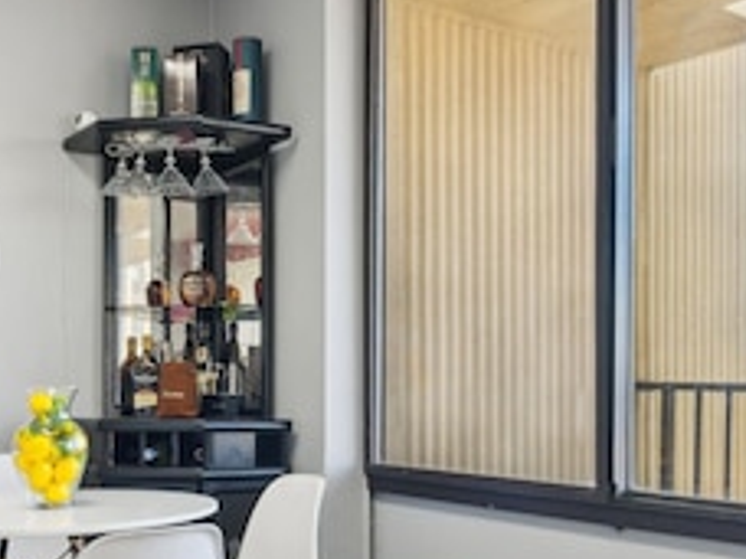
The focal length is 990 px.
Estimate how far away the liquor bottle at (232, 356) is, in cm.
352.3
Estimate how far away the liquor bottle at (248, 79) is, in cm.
339.4
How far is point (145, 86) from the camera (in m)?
3.383
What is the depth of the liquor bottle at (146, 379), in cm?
338.1
